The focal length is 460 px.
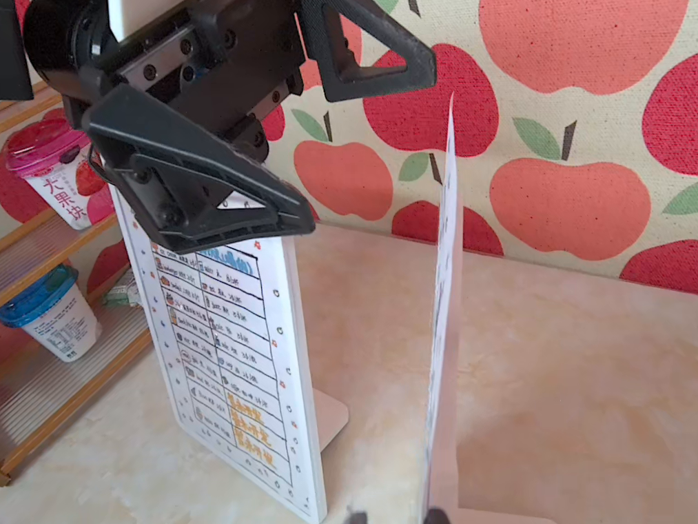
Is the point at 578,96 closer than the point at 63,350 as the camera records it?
Yes

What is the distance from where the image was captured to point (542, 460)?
0.410 meters

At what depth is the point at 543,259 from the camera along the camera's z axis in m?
0.611

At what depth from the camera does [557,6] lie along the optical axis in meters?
0.436

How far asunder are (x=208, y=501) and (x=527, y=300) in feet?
1.360

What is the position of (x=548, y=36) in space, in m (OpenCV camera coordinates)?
(0.203, -0.211, 0.455)

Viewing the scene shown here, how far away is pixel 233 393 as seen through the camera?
442 mm

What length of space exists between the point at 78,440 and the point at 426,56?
0.608m

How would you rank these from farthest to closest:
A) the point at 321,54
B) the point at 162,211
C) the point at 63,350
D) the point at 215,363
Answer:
the point at 63,350 > the point at 215,363 > the point at 321,54 > the point at 162,211

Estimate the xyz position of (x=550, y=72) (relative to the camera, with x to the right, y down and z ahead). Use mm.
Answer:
(213, -185, 472)

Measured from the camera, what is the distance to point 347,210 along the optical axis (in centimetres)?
77.5

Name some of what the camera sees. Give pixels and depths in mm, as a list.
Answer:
- white stand (330, 421): 500 mm
- pink-lidded cup (61, 184): 612 mm

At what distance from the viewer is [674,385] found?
422 millimetres

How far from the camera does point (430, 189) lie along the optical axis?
653mm

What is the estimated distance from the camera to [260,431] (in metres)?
0.435

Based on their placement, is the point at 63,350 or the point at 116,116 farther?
the point at 63,350

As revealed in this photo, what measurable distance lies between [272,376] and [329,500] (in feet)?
0.496

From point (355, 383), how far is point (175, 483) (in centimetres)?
21.7
